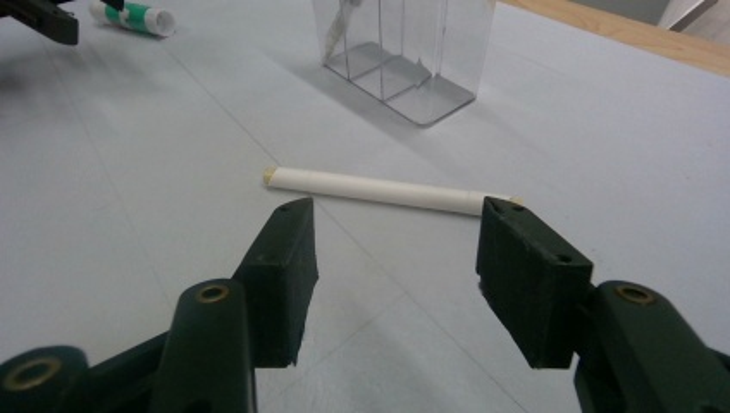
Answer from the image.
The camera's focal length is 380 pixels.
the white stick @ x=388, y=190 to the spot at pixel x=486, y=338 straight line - 0.091 m
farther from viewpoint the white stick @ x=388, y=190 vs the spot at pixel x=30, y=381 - the white stick @ x=388, y=190
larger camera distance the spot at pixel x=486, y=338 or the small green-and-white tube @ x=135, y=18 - the small green-and-white tube @ x=135, y=18
